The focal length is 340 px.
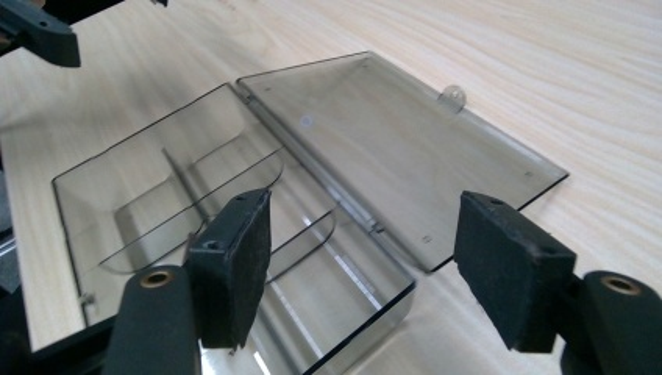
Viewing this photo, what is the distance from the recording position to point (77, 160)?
278 mm

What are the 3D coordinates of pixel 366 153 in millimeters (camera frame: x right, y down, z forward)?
(24, -23, 235)

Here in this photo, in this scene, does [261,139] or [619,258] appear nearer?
[619,258]

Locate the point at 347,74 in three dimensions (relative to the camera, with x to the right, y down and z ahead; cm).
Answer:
(1.4, -9.6, 28.7)

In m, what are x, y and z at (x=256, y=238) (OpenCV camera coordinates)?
(-0.017, 0.012, 0.081)

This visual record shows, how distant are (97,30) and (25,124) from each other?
6.22 inches

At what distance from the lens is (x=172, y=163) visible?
24.4cm

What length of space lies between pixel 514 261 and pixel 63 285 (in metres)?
0.255

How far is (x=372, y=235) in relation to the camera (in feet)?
0.498

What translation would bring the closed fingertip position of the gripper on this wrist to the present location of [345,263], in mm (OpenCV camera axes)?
(0, 36, 79)

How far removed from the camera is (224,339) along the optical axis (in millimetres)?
66

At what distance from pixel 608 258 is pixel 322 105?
204 mm

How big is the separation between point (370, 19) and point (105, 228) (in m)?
0.290

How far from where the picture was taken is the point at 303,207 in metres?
0.217

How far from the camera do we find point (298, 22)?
0.348 meters

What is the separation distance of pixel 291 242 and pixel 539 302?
151mm

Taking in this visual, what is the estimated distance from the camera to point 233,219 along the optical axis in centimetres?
7.7

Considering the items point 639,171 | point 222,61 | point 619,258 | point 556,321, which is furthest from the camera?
point 222,61

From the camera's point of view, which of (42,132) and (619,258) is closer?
(619,258)

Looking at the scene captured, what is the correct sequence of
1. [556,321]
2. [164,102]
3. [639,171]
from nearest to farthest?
[556,321], [639,171], [164,102]

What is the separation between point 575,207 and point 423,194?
8.3 centimetres

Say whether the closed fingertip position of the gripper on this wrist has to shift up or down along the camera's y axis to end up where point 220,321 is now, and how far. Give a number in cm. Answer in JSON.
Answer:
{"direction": "down", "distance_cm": 1.9}

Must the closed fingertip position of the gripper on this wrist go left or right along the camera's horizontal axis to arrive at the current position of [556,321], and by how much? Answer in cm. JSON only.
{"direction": "right", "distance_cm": 3.6}

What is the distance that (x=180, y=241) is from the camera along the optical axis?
21.3 cm

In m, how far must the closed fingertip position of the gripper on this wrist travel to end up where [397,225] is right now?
0.094

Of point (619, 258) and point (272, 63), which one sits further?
point (272, 63)

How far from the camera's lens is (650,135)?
20.9cm
